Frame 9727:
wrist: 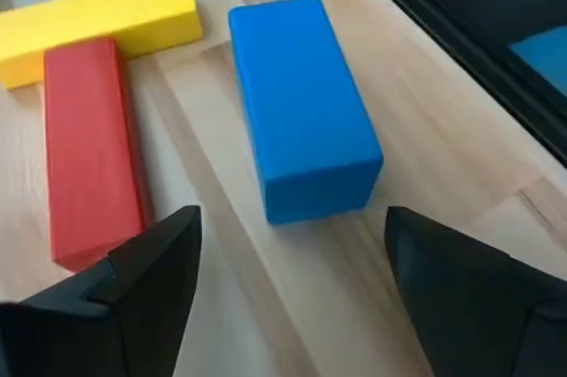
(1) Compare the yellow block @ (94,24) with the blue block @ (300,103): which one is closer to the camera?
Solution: The blue block.
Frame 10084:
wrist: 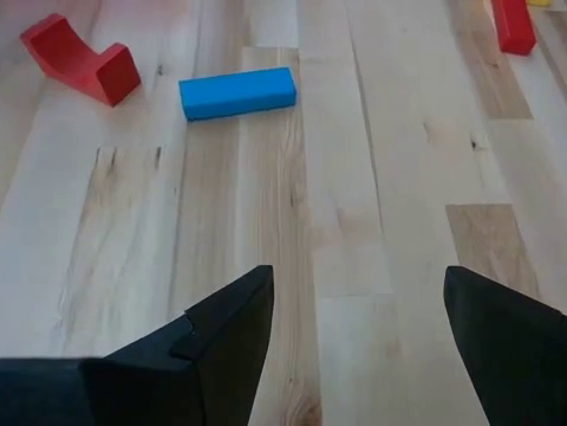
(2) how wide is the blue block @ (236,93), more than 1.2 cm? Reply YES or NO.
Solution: YES.
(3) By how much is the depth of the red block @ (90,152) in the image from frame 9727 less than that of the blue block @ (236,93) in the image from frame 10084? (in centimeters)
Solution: 13.8 cm.
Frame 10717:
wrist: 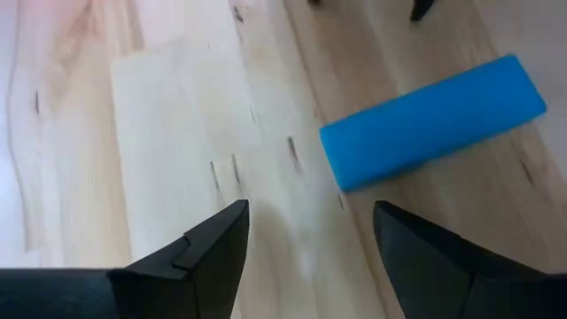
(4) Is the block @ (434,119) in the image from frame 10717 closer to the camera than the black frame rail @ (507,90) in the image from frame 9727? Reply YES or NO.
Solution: YES.
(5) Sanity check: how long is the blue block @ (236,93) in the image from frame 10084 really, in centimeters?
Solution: 7.5 cm.
